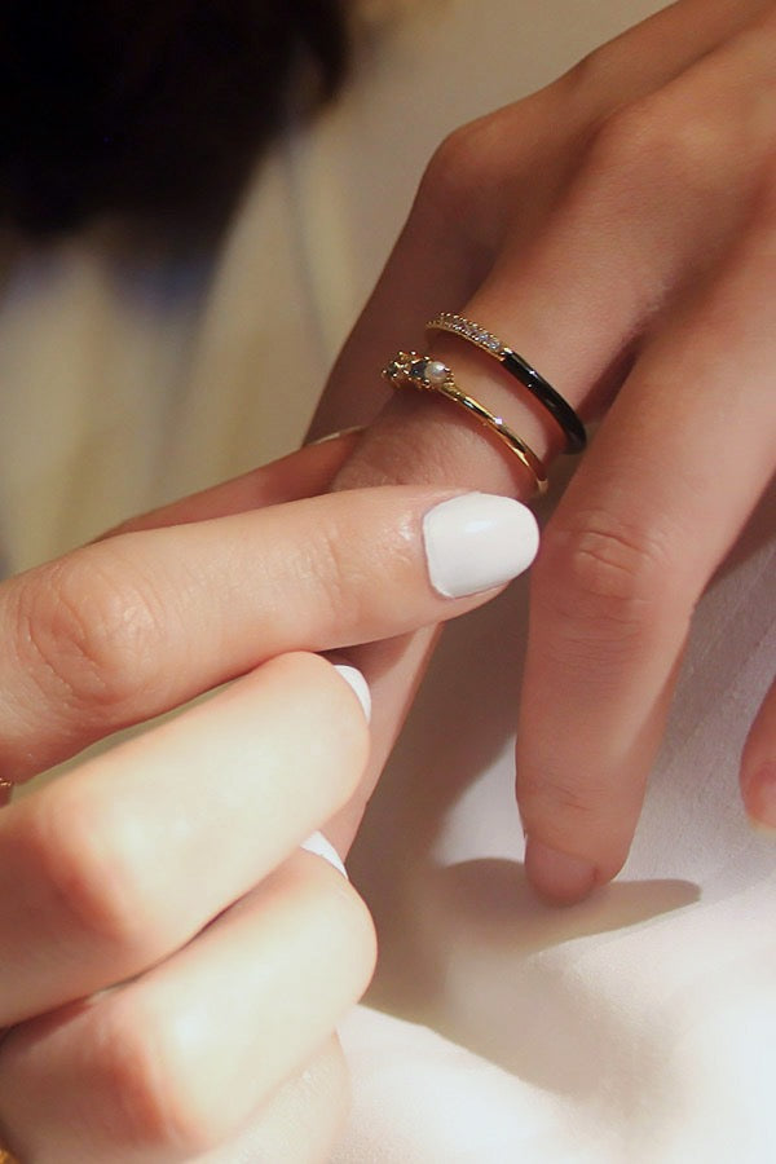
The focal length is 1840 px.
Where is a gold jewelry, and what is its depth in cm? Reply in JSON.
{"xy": [449, 388], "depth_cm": 17.1}
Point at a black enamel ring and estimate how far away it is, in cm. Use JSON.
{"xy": [519, 374], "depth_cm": 17.0}
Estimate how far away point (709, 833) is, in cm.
16.6
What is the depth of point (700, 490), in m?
0.161
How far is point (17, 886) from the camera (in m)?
0.139
